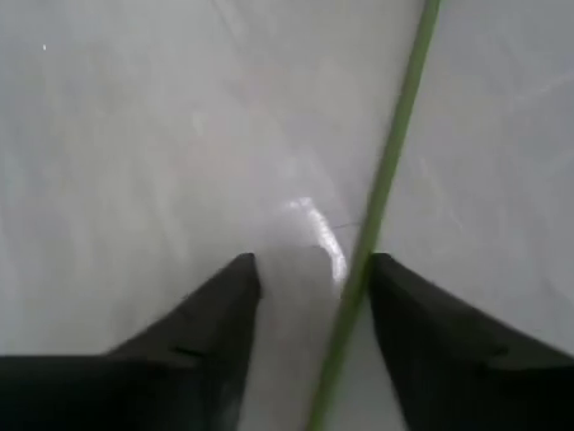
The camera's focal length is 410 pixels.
Give the lateral move that would center the gripper on the green stem at (x=354, y=286). I need it in centimeters.
0.8 centimetres right
how far away is the green stem at (x=354, y=286) from the camera in this shot
I need it in centimeters.
9.9 centimetres
